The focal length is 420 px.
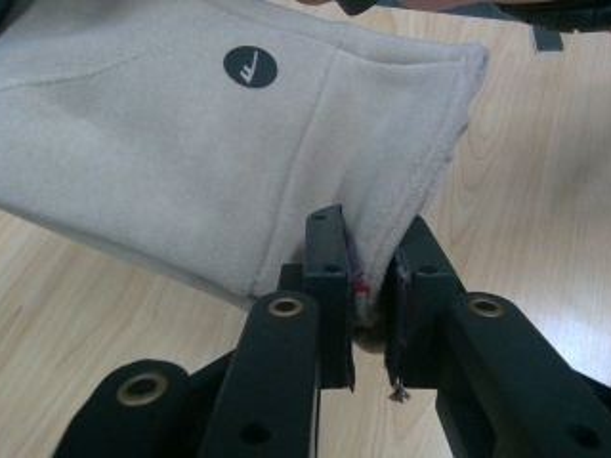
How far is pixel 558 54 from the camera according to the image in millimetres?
343

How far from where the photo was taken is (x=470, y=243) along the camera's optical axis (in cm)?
27.8

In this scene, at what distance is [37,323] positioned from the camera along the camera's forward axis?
30.7cm

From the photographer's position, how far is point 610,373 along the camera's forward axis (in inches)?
8.83

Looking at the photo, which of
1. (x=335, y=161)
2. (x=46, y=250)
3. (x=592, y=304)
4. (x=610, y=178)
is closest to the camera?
(x=335, y=161)

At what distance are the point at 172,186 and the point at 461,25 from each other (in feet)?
1.155

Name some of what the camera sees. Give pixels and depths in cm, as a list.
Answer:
- cuff (396,229): 9.3 cm

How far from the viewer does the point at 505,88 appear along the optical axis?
1.104 ft

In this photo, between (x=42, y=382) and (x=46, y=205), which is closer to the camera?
(x=46, y=205)

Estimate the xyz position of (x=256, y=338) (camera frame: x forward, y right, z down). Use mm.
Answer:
(65, -8, 17)

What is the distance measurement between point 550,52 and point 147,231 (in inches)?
14.48

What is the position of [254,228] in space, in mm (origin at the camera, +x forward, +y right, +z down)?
(130, -16, 0)

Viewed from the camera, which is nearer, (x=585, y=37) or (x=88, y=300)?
(x=88, y=300)

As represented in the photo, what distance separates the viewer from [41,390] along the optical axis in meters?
0.281

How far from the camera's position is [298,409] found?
5.2 centimetres

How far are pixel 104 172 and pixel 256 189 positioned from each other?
0.055m

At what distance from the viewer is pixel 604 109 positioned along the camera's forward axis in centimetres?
30.9

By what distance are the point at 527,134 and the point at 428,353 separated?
0.291 metres
